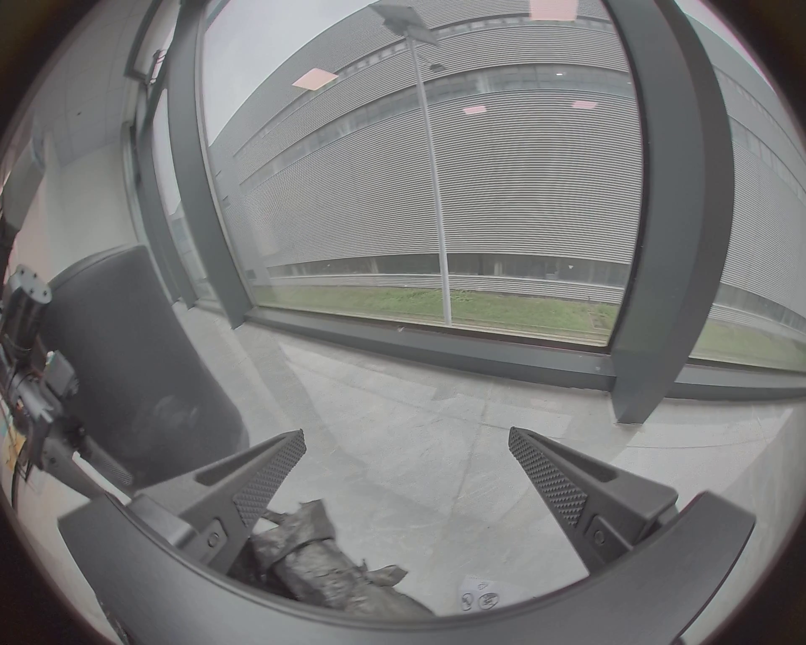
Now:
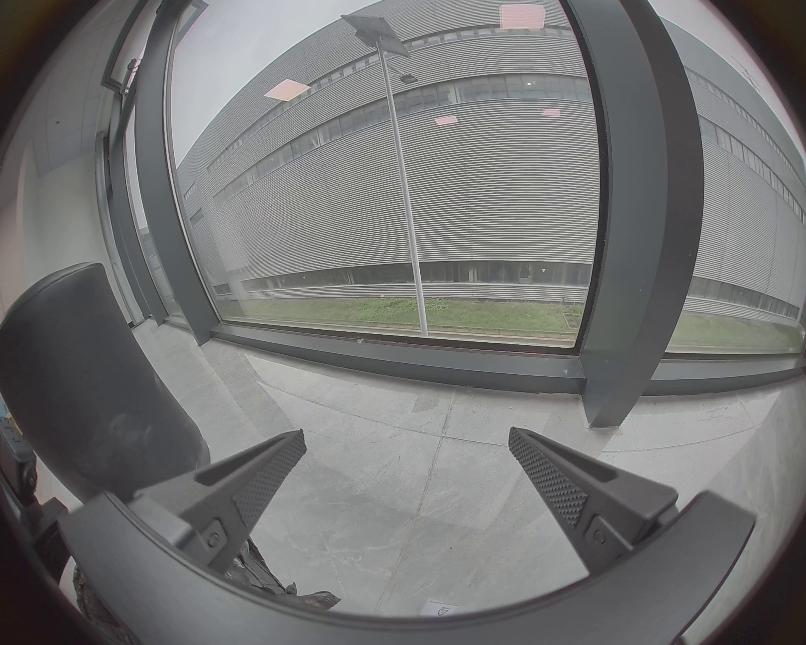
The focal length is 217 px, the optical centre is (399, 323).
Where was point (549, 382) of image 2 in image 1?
[584, 377]
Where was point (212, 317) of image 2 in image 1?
[245, 301]
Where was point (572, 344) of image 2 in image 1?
[604, 343]
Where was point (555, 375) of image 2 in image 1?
[590, 371]
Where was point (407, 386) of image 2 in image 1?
[449, 374]
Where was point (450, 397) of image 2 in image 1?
[491, 387]
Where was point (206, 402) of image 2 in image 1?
[243, 383]
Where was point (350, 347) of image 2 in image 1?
[392, 335]
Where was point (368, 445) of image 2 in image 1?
[414, 428]
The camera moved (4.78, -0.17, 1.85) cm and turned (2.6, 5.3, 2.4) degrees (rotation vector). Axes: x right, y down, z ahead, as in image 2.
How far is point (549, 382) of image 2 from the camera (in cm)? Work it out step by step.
Same point in image 1: (584, 377)
Lens distortion: too large to triangulate
Depth ≈ 28.8 cm
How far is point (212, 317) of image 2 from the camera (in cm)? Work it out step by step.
Same point in image 1: (245, 301)
Lens distortion: too large to triangulate
Depth ≈ 74.5 cm
